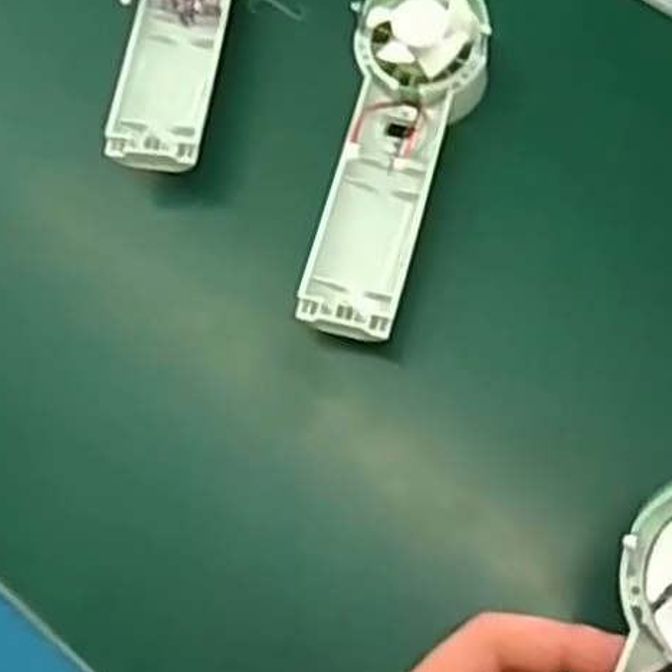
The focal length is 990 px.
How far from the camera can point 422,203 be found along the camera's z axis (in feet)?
1.433

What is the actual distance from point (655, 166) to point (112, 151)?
39.3cm

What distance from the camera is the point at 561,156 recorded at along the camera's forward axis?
695mm

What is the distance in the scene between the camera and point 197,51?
1.551 ft

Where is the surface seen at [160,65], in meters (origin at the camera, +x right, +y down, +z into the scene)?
(-0.083, -0.130, 0.469)

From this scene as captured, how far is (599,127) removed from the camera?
2.226ft

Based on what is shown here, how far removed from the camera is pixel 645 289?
0.694m

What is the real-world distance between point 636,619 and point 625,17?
459 millimetres

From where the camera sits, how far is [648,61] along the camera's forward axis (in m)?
0.647

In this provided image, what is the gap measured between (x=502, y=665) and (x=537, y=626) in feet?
0.054

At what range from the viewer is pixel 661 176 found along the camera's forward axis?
0.669m

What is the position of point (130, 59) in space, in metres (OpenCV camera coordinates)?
(-0.096, -0.131, 0.464)

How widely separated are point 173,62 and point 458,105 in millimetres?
138

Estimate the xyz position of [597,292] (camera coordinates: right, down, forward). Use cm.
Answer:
(19.2, -3.2, 71.1)

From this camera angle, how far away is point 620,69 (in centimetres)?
65.7

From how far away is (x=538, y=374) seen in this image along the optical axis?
741 mm
